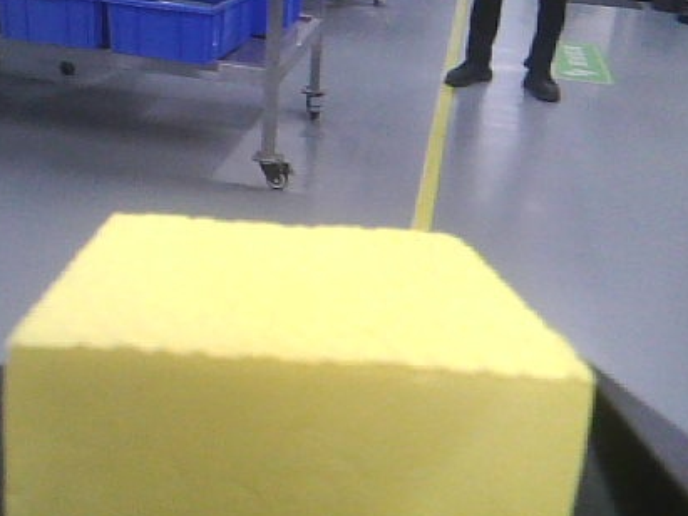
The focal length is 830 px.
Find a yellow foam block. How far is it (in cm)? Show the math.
Position in the image: (270, 423)
Opposite edges: (5, 417), (586, 417)
Size in pixels = 586 - 5 = 581 px
Actual size ≈ 5.4 cm
Distance from the camera = focal length × actual size / size in pixels = 830 × 5.4 / 581 = 7.7 cm
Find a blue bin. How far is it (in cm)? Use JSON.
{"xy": [169, 17], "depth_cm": 237.9}
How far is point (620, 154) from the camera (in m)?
2.934
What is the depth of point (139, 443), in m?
0.076
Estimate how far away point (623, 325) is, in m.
1.959
